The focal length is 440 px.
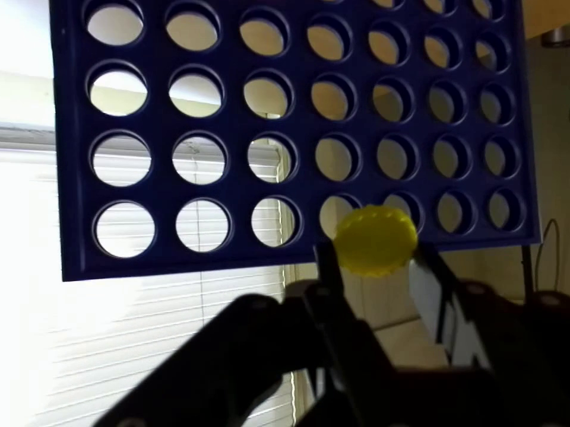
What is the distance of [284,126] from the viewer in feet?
0.72

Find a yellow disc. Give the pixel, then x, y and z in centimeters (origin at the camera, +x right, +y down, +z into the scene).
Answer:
[376,241], at (3.5, 1.0, 16.3)

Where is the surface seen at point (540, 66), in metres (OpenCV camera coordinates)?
(0.615, -0.355, 1.035)

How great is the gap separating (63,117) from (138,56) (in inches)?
1.69

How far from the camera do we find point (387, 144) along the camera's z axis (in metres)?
0.25

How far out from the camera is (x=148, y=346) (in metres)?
0.69

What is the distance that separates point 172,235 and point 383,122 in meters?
0.13

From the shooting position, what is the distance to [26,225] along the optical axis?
1.968ft

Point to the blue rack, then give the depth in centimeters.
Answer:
(303, 126), 22.3 centimeters

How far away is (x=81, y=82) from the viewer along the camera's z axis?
7.67 inches

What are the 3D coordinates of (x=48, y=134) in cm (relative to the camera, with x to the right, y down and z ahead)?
(-33.0, -11.0, 62.0)

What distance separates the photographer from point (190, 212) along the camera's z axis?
2.451 feet

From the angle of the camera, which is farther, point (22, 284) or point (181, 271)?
point (22, 284)

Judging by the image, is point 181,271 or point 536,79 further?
point 536,79

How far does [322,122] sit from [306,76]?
0.03 m

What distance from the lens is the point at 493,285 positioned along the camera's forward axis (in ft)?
4.01

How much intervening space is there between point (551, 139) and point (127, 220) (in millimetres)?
985

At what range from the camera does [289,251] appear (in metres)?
0.22

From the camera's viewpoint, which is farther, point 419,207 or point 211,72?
point 419,207
